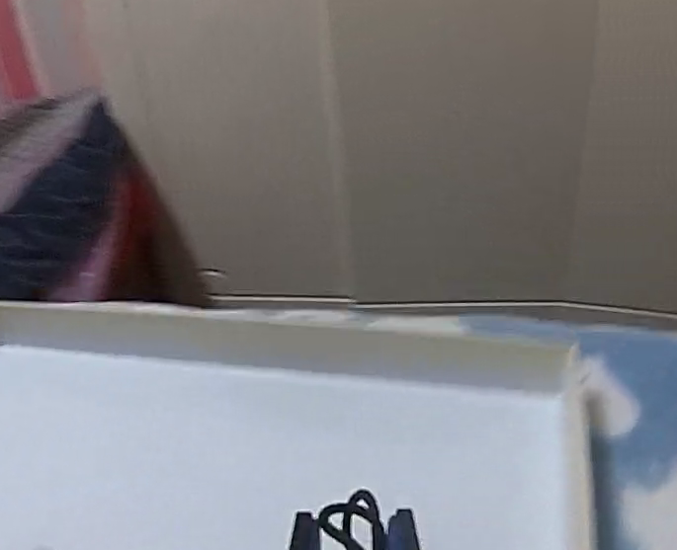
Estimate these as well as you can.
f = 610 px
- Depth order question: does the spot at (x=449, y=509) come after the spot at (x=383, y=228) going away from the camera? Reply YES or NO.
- NO
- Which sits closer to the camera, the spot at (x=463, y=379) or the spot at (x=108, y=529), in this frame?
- The spot at (x=108, y=529)
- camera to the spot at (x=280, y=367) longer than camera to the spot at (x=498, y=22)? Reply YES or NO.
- NO
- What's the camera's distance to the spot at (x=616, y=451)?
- 237 mm
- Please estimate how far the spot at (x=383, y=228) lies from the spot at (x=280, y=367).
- 817 mm
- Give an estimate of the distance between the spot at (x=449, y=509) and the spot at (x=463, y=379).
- 62 mm
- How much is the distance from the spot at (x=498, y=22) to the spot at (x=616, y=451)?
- 754 mm
